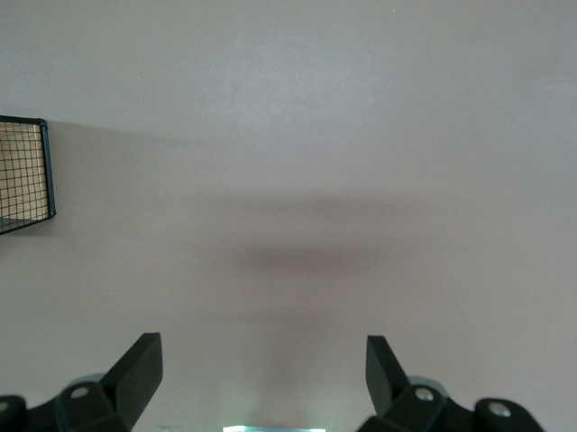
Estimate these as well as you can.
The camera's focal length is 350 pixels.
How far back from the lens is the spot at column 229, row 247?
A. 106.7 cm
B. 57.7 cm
B
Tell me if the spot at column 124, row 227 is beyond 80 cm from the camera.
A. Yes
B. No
B
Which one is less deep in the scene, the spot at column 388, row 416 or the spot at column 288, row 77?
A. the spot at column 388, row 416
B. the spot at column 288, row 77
A
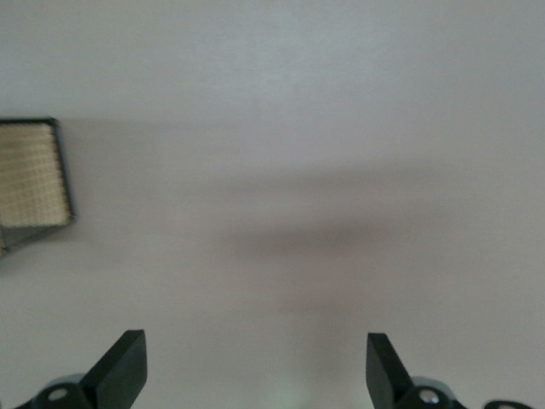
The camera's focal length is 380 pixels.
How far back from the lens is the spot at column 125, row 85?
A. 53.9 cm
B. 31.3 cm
A
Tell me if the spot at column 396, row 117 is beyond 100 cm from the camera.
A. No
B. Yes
A
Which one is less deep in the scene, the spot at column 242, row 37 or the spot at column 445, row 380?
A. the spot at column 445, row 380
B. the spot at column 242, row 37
B
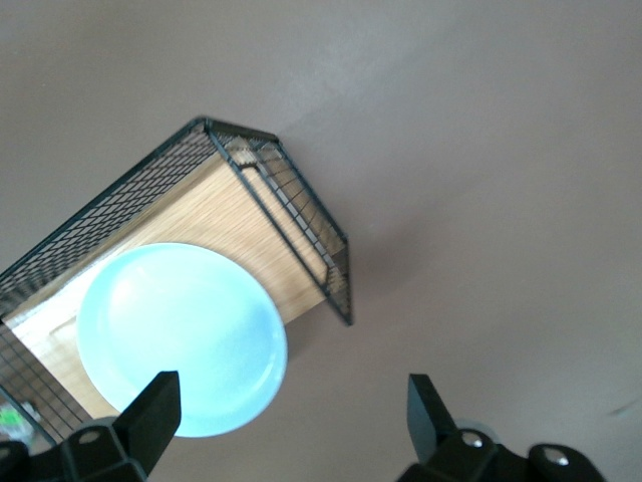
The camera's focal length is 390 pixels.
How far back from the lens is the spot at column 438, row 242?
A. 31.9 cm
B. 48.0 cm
B
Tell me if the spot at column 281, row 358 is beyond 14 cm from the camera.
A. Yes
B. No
A
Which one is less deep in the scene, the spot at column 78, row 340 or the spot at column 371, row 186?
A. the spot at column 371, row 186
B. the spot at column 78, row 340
B
